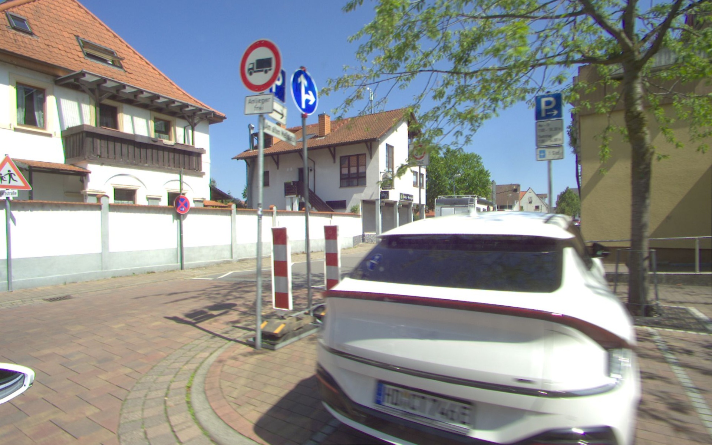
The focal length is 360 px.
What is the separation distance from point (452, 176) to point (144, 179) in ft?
159

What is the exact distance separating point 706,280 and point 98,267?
1441cm

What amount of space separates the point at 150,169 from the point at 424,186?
2368 centimetres

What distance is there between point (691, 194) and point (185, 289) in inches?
515

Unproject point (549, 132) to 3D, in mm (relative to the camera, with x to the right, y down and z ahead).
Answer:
(3230, -1551, 6091)

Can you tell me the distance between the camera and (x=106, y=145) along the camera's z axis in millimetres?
12700

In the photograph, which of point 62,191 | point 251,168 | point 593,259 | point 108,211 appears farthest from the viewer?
point 251,168

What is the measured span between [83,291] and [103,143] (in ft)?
20.5

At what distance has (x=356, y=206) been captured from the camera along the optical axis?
26.0 m

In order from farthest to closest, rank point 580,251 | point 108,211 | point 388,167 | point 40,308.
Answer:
point 388,167 > point 108,211 > point 40,308 > point 580,251

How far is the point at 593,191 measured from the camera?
10.7 m

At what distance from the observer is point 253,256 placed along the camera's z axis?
49.5ft

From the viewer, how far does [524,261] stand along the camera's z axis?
206 centimetres

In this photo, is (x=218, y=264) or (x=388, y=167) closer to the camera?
(x=218, y=264)

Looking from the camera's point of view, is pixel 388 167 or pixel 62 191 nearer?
pixel 62 191

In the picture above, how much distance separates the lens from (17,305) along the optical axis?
7203 millimetres

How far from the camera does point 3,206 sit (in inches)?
453

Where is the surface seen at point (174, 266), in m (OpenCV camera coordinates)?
(-5.98, 1.18, 11.99)

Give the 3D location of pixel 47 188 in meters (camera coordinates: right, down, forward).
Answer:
(-10.61, -1.34, 12.51)

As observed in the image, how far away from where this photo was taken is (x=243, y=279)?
10.1 metres

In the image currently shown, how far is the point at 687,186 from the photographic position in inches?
379

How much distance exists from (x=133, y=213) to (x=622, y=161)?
47.0 feet

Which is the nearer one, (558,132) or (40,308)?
(558,132)
